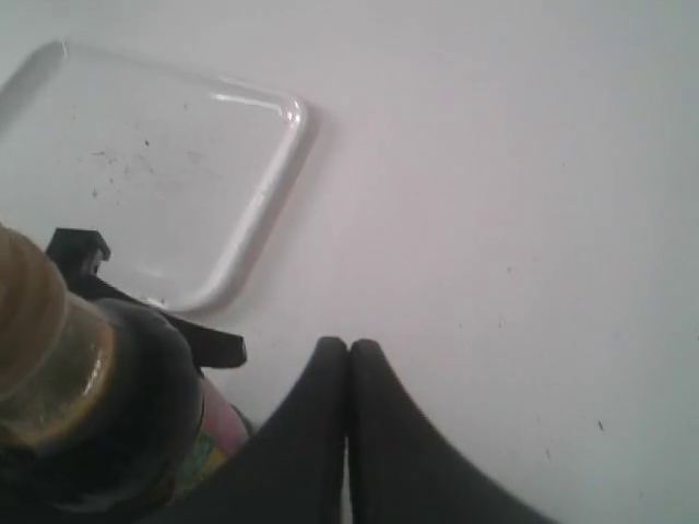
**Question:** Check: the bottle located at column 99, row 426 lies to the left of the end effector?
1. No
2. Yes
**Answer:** 2.

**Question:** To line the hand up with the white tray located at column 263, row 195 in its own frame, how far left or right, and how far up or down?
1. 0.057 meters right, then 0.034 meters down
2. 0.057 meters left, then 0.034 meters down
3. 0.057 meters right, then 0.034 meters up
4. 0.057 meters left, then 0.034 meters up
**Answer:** 2.

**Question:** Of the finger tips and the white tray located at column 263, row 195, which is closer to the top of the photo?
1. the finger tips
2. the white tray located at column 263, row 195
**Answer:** 2.

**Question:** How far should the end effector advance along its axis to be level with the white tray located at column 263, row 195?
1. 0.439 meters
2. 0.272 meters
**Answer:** 2.

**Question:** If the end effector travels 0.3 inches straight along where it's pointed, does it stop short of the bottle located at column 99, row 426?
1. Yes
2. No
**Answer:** 1.

